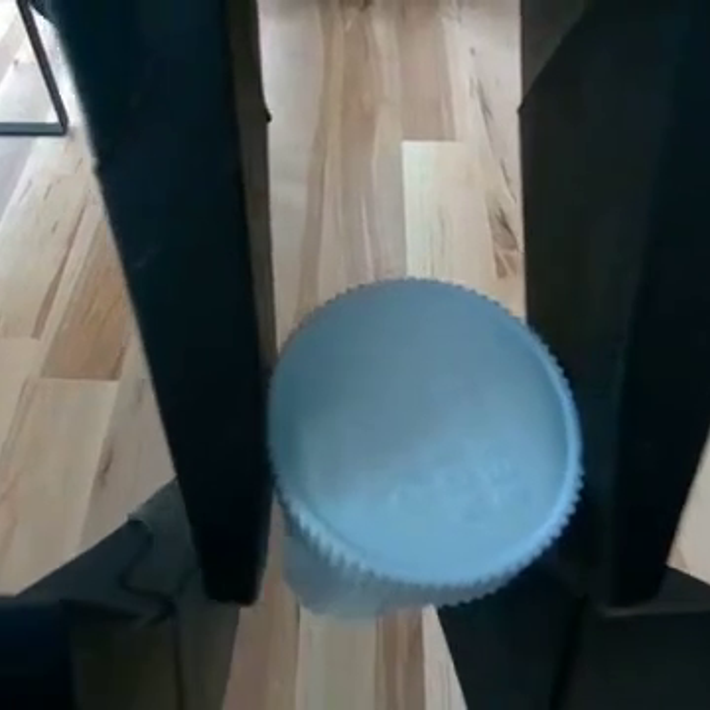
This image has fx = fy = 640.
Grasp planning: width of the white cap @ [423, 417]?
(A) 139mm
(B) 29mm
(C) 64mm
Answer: B
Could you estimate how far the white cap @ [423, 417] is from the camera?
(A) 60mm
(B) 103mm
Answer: A
